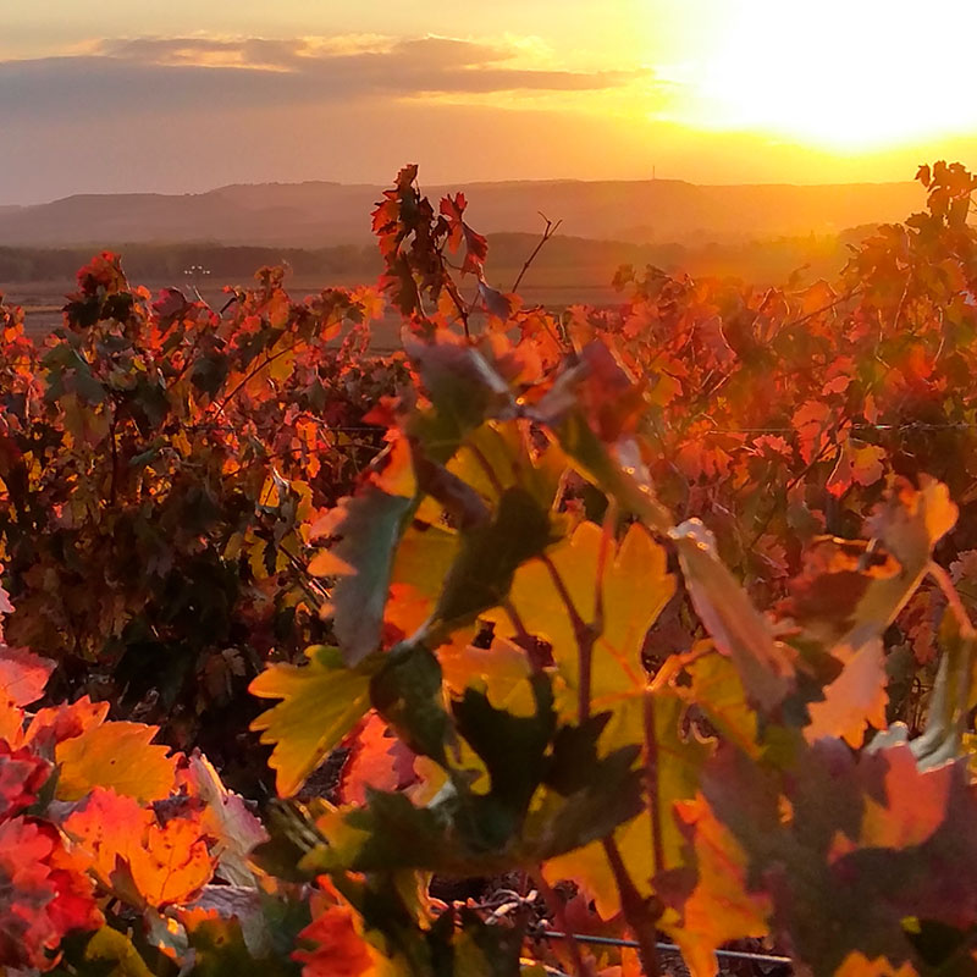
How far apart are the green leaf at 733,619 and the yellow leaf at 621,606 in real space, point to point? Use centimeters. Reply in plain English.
Roughly 9 cm in a straight line.
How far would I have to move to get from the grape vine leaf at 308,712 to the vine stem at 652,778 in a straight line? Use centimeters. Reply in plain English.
My estimate is 18 cm.
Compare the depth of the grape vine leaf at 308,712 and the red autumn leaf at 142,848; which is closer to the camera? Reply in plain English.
The grape vine leaf sits closer.
